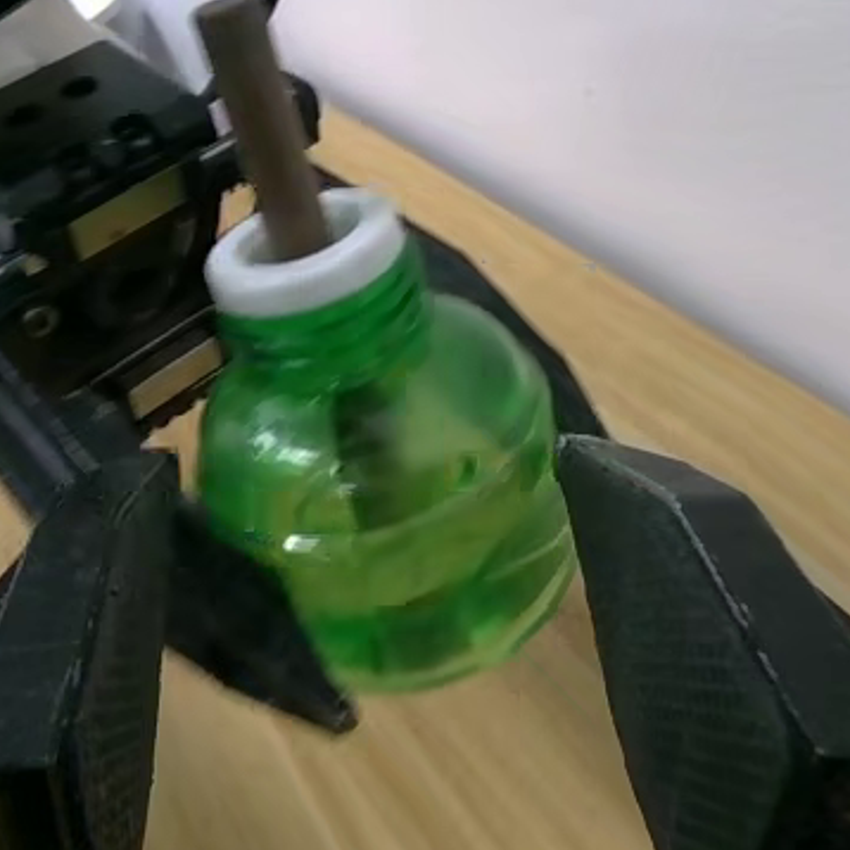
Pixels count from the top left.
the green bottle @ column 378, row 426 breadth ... 4.1 cm
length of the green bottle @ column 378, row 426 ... 6.0 cm
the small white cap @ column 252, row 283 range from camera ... 9.8 cm
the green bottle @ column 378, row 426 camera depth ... 10.4 cm
